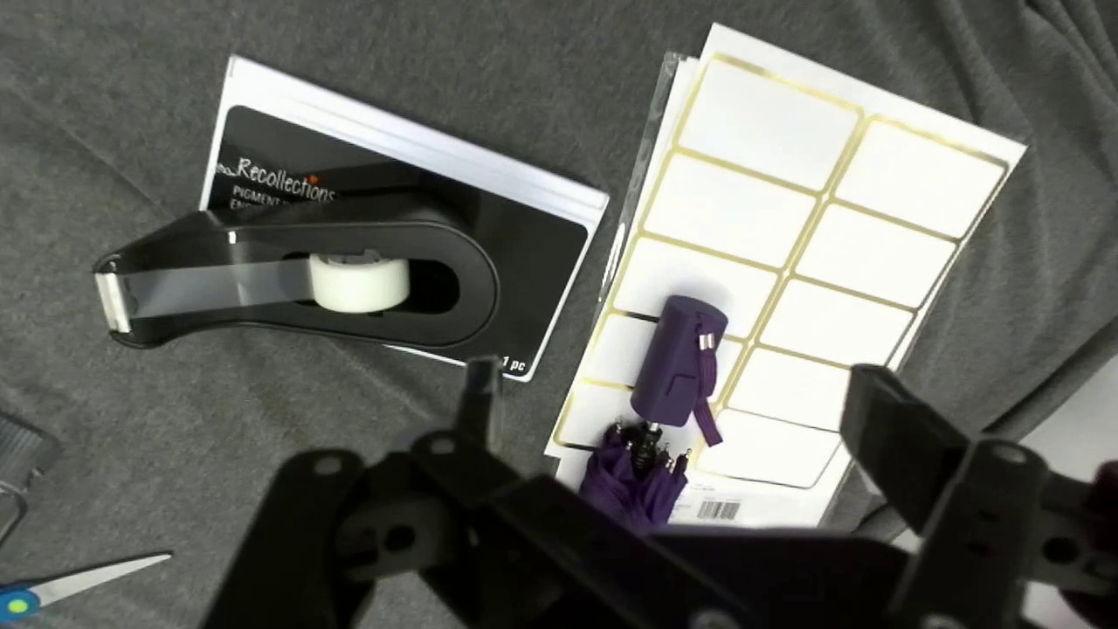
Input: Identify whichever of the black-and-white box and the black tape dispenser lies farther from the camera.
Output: black-and-white box
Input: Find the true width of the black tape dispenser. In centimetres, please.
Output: 6.1
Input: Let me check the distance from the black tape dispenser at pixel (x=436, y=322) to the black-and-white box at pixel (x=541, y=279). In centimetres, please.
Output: 8.8
